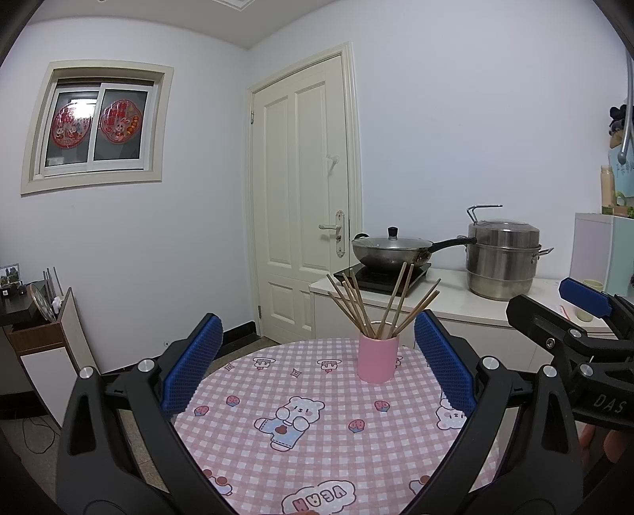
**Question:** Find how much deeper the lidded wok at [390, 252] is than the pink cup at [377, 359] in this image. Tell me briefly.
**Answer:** Roughly 0.366 m farther from the camera.

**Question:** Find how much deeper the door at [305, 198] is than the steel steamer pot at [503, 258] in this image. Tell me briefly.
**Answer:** Roughly 0.883 m farther from the camera.

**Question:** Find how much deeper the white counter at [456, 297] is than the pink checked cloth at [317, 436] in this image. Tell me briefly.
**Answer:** Roughly 0.377 m farther from the camera.

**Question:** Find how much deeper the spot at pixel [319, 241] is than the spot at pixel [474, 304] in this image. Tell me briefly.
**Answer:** Roughly 0.834 m farther from the camera.

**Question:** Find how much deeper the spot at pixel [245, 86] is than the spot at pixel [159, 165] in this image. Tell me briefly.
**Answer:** Roughly 0.412 m farther from the camera.

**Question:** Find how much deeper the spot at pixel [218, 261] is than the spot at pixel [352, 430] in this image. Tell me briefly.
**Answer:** Roughly 1.390 m farther from the camera.

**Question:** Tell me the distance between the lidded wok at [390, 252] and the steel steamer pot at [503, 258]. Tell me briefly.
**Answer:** Best guess: 0.376 m.

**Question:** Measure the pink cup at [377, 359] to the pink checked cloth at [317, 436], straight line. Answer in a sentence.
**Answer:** The distance is about 0.186 m.

